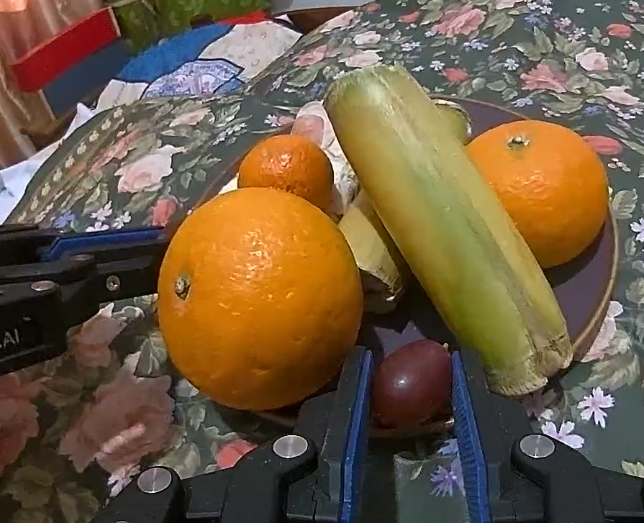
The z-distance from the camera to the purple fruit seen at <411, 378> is eleven centimetres.
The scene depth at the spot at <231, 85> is eighty-three centimetres.
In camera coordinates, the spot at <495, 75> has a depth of thirty-six centimetres.
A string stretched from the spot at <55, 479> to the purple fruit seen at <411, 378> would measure fifteen centimetres.
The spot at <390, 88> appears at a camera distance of thirteen centimetres.
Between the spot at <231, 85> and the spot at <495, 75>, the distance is sixty centimetres.
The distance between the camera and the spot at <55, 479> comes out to fourteen centimetres.
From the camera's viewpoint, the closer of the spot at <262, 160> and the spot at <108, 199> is the spot at <262, 160>.
